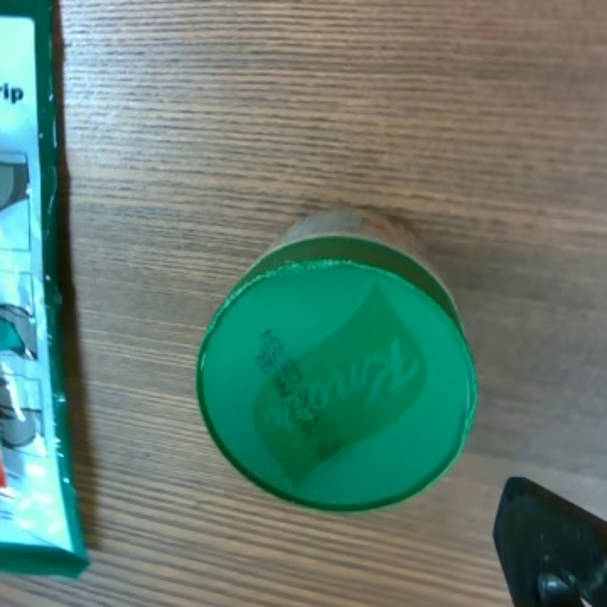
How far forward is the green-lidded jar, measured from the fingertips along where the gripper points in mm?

approximately 35 mm

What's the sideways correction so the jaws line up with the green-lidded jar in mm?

right 24 mm

